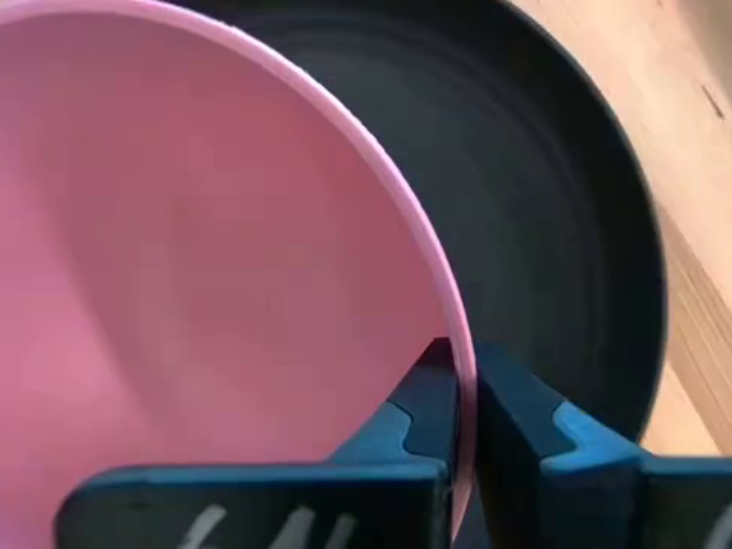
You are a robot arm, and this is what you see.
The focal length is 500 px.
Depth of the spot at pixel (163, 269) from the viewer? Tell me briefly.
12.9 centimeters, roughly.
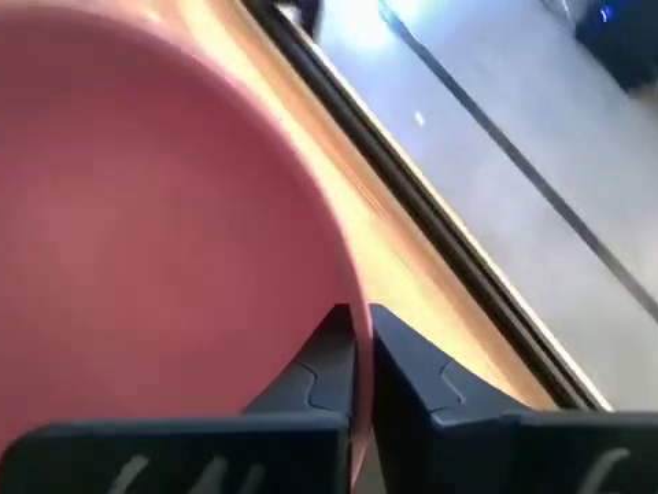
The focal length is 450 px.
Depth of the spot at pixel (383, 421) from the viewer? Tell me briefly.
8.3 centimeters, roughly.
